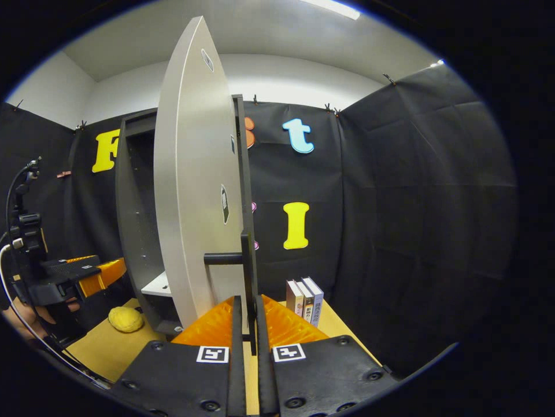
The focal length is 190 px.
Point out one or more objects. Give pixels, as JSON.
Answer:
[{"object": "handle", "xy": [222, 259]}]

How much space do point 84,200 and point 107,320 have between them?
2.339 ft

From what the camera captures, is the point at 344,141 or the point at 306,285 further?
the point at 344,141

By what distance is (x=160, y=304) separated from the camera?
1.435 feet

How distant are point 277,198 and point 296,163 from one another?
0.835 ft

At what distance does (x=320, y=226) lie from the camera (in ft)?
3.452

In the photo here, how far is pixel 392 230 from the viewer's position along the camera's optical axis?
708mm

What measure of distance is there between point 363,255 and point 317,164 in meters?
0.623

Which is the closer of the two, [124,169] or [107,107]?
[124,169]

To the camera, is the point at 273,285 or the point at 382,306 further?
the point at 273,285

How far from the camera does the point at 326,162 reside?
41.06 inches

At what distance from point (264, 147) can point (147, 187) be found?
2.160ft

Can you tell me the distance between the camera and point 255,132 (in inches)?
36.56

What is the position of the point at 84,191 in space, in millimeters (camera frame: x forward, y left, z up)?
(567, 1004, 118)

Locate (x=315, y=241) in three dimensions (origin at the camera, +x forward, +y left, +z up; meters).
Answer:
(1.051, -0.226, -0.216)

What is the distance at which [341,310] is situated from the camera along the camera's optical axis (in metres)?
0.964

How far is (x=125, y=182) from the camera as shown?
0.356m

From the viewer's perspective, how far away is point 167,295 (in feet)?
1.242
